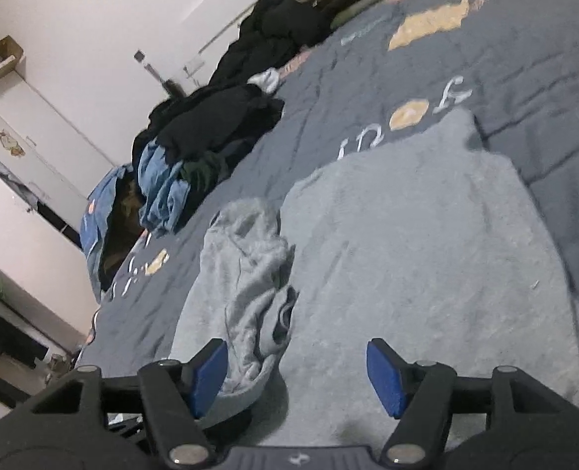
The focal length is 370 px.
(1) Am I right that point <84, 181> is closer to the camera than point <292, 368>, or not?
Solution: No
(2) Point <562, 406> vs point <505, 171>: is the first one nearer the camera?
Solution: Yes
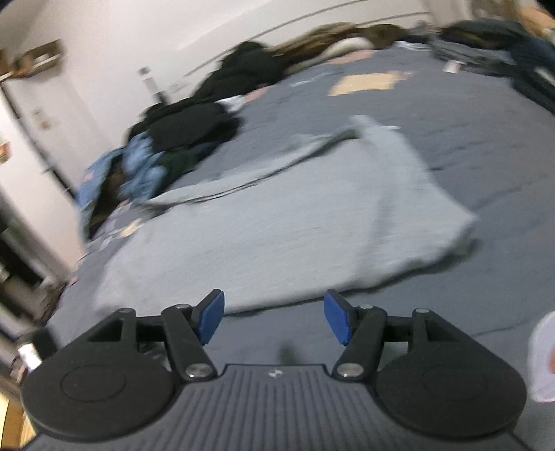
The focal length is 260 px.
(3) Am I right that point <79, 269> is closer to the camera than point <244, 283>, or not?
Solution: No
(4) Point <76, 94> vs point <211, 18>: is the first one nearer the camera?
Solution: No
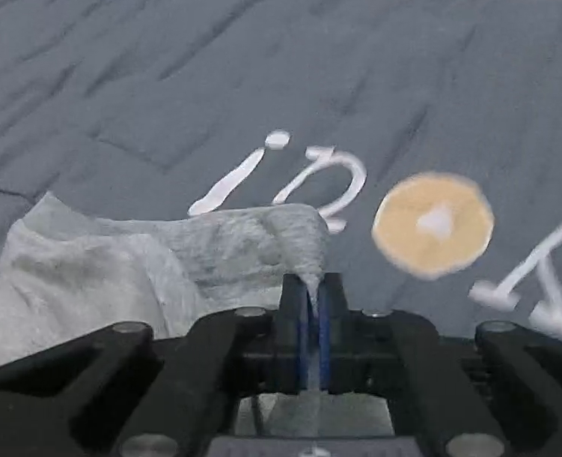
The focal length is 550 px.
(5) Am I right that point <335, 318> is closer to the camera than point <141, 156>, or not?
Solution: Yes
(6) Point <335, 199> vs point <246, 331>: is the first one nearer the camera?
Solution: No
